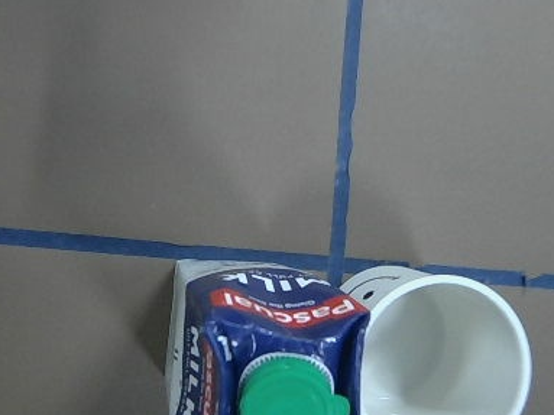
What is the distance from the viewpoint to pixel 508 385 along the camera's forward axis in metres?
0.359

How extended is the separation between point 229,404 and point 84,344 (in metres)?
0.220

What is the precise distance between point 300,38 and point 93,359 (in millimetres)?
230

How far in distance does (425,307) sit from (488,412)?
75mm

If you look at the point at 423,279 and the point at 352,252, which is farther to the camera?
the point at 352,252

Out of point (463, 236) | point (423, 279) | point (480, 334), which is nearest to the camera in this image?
point (423, 279)

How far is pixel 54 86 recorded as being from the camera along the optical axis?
1.278ft

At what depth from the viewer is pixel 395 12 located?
427mm

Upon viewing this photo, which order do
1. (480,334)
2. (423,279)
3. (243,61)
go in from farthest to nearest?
(243,61), (480,334), (423,279)

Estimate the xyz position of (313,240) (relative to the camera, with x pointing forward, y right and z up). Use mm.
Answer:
(420, 22, -20)

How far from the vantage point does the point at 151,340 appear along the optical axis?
1.319 feet

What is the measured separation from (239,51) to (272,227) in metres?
0.111

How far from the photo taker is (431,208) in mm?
434

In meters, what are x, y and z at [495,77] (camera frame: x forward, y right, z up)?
(0.440, 0.143, 0.086)

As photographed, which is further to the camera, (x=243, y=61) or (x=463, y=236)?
(x=463, y=236)

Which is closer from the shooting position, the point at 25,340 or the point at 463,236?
the point at 25,340

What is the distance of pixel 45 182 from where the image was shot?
1.280 ft

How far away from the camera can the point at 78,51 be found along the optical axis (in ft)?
1.285

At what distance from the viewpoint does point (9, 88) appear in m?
0.385

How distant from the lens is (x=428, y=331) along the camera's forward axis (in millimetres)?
424

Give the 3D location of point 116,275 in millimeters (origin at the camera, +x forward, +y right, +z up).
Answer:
(398, -95, -40)

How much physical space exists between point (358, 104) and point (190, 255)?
5.53 inches

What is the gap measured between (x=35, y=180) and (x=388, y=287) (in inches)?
8.24
